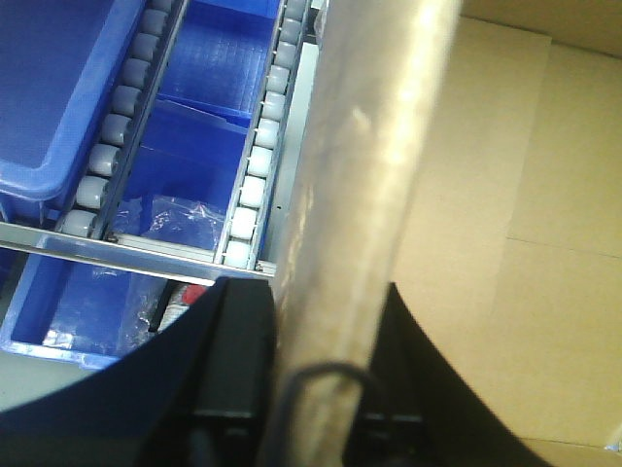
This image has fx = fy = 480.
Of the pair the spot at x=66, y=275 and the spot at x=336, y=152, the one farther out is the spot at x=66, y=275.
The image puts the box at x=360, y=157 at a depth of 72 millimeters.
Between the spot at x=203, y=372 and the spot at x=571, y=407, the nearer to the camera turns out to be the spot at x=203, y=372.
